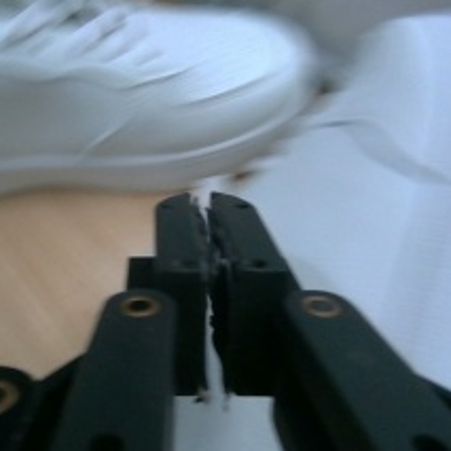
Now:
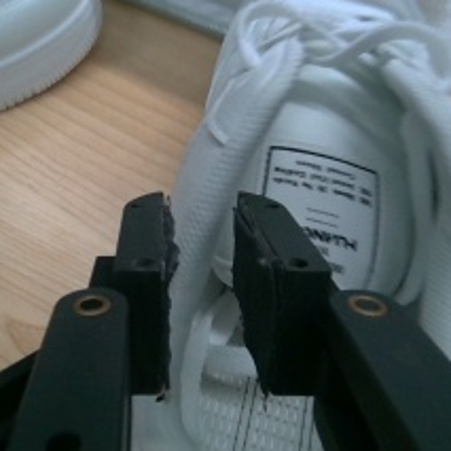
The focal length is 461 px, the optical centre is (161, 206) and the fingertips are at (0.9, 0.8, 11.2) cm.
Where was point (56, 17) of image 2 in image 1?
[267, 118]
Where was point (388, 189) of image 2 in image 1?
out of view
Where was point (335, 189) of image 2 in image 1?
out of view
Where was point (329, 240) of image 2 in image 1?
out of view
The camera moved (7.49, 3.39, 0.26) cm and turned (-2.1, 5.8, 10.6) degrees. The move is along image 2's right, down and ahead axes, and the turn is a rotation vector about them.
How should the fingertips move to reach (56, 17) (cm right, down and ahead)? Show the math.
In image 1: (267, 118)
Lens distortion: small
Corrected for the turn = (267, 118) rotated by (2.1, -5.8, -10.6) degrees = (200, 88)
Parallax in x = 200 - 56 = 144 px
Pixels from centre = 200 - 161 = 39 px
Depth = (focal length * move right - pixels from centre * move ahead) / parallax = (461 * 7.49 - 39 * 0.26) / 144 = (3452.89 - 10.14) / 144 = 3442.75 / 144 = 23.9 cm
Right of the camera = (x - centre x) * depth / focal length = (56 - 161) * 23.9 / 461 = -5.4 cm
Down from the camera = (y - centre y) * depth / focal length = (17 - 206) * 23.9 / 461 = -9.8 cm
From the fingertips = (right, down, depth) - fingertips = (-5.4, -9.8, 23.9) - (0.9, 0.8, 11.2) = (-6.3, -10.6, 12.7) cm
Would closing now pinch that exact spot? no
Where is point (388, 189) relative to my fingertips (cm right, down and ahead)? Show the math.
In image 1: out of view, so can't triangulate
Depth by eye: about 14.0 cm
Right of the camera = (x - centre x) * depth / focal length = (388 - 161) * 14.0 / 461 = 6.9 cm
Down from the camera = (y - centre y) * depth / focal length = (189 - 206) * 14.0 / 461 = -0.5 cm
From the fingertips = (right, down, depth) - fingertips = (6.9, -0.5, 14.0) - (0.9, 0.8, 11.2) = (6.0, -1.3, 2.8) cm
Would closing now pinch that exact spot? no
